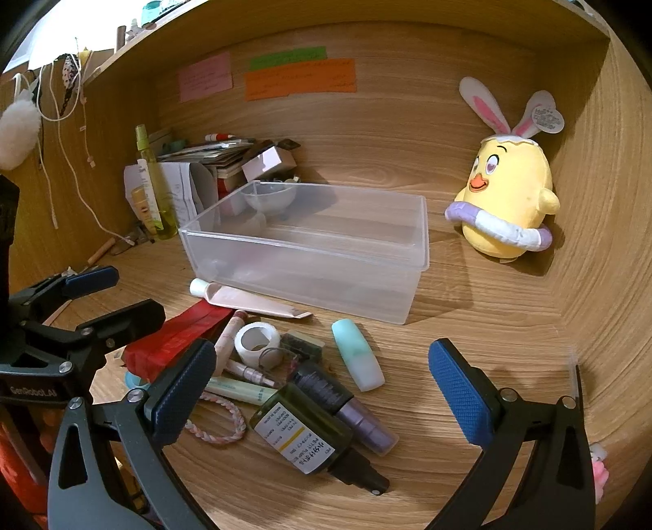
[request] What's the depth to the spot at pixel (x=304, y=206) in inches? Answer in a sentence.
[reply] The depth of the spot at pixel (x=304, y=206) is 14.4 inches.
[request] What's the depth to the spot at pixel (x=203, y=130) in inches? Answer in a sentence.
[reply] The depth of the spot at pixel (x=203, y=130) is 17.6 inches.
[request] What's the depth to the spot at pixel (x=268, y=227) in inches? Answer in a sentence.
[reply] The depth of the spot at pixel (x=268, y=227) is 15.8 inches.
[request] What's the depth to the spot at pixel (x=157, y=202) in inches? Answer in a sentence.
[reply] The depth of the spot at pixel (x=157, y=202) is 14.4 inches.
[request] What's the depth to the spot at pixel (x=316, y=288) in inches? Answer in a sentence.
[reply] The depth of the spot at pixel (x=316, y=288) is 9.4 inches.
